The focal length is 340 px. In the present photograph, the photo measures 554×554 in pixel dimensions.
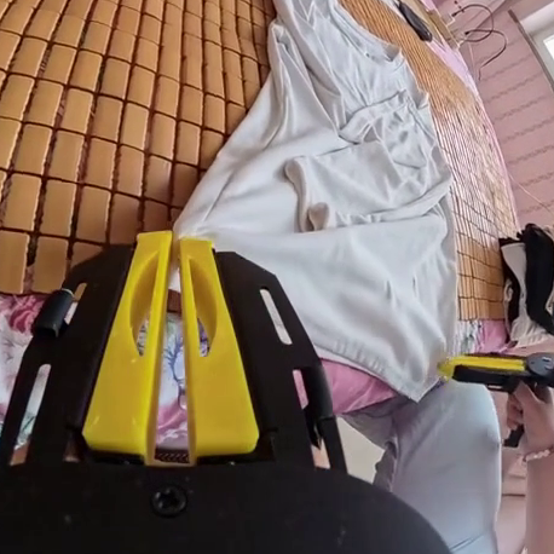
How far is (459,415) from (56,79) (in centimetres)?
70.0

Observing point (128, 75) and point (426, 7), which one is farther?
point (426, 7)

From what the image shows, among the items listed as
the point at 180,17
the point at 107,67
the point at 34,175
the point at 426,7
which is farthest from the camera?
the point at 426,7

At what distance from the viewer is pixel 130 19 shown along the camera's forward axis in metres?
0.251

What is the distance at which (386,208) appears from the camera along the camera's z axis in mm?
477

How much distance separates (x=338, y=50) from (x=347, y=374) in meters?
0.502

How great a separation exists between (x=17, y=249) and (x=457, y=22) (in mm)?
1842

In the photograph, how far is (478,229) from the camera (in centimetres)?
78.7

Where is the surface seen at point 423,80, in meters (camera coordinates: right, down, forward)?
(0.425, -0.496, 0.799)

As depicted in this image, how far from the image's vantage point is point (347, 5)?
2.030 ft

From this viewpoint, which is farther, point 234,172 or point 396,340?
point 396,340

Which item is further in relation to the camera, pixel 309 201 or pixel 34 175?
pixel 309 201

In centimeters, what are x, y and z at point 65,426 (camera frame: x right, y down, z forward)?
(-4.0, 3.2, 5.7)

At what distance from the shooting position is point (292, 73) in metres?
0.402

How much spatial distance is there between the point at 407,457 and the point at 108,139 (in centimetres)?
57.2

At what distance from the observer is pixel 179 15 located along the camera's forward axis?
0.977 feet

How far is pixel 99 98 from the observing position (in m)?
0.223

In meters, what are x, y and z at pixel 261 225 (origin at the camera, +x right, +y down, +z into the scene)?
(-0.013, -0.047, 0.314)

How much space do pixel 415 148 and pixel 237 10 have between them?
392 mm

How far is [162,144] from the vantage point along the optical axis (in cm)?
26.1

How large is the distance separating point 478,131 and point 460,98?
136 mm

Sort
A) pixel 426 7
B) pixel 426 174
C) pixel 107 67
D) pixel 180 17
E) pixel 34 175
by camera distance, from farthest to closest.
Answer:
pixel 426 7 → pixel 426 174 → pixel 180 17 → pixel 107 67 → pixel 34 175

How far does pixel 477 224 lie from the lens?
78.7 cm
